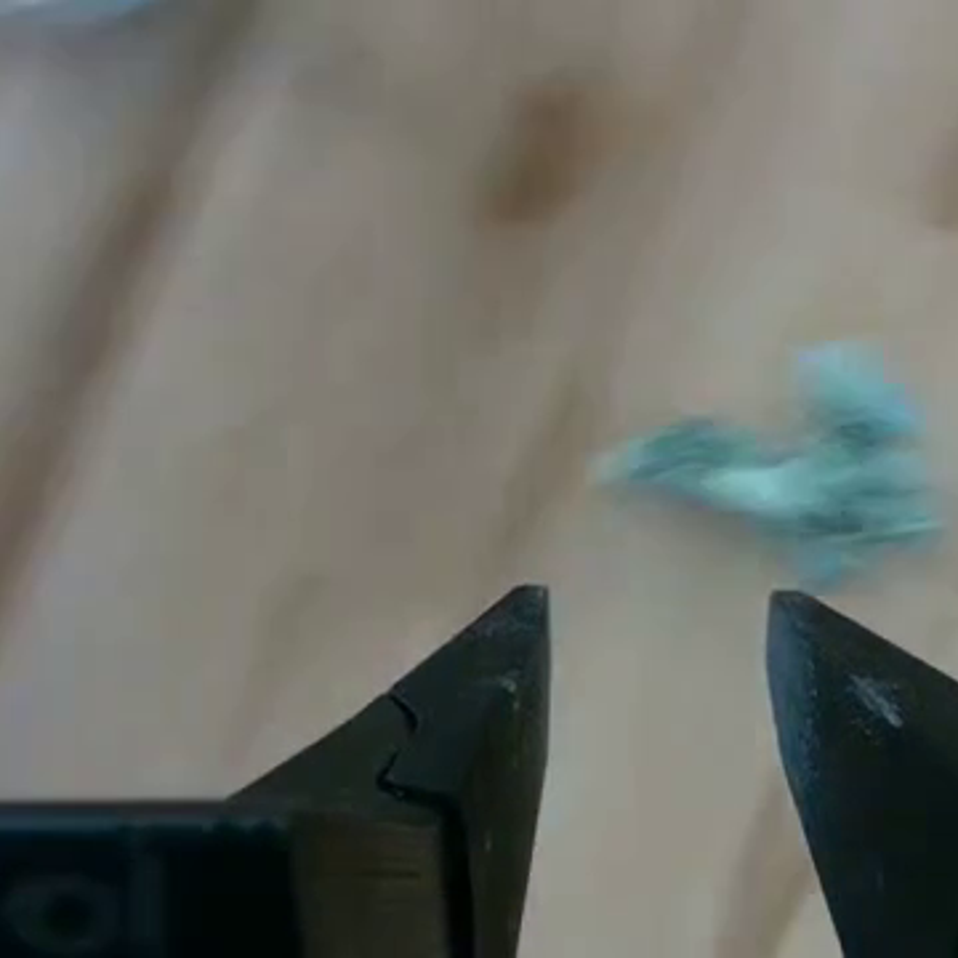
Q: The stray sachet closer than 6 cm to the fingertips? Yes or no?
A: no
